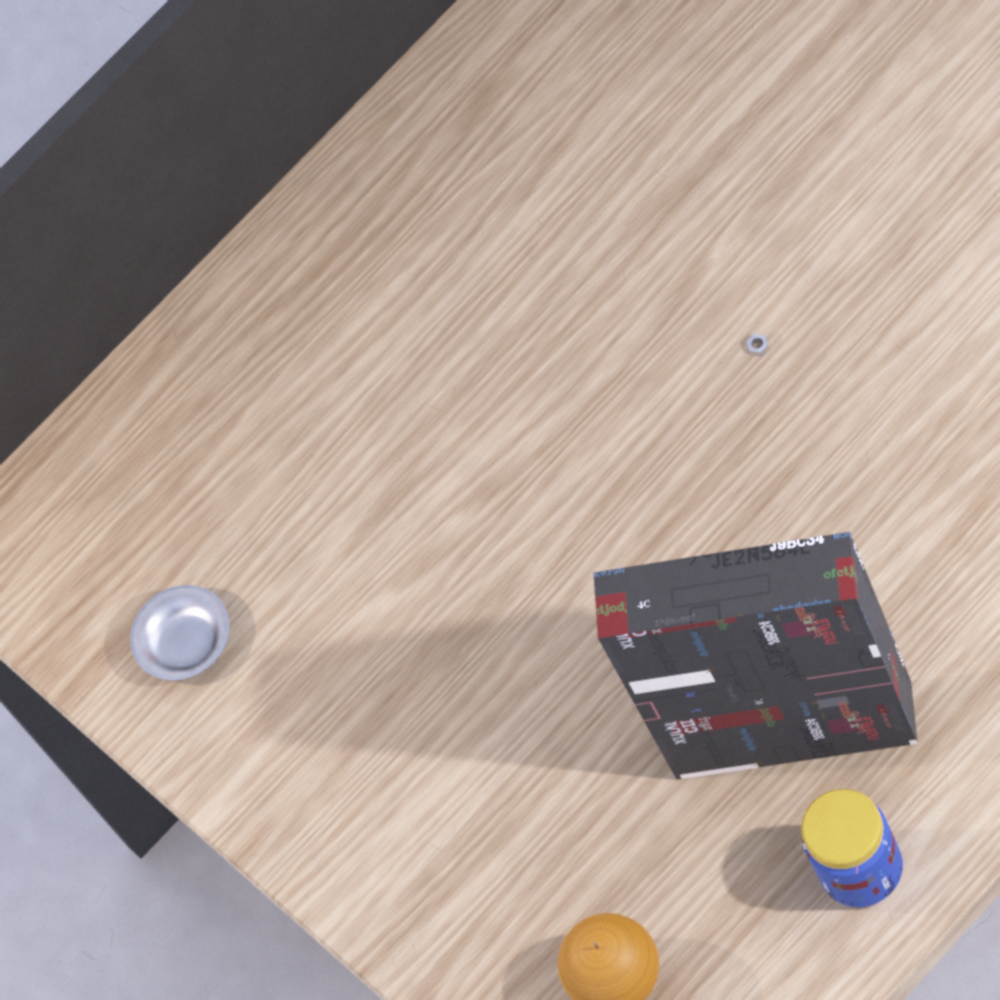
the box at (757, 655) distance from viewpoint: 10.7 ft
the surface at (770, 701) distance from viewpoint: 10.9 ft
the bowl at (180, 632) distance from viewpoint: 11.9 ft
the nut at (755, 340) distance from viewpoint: 11.8 ft
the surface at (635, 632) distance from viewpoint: 10.5 ft
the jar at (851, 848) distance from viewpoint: 10.8 ft
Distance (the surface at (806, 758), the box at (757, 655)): 0.7 ft
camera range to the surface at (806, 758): 11.2 ft
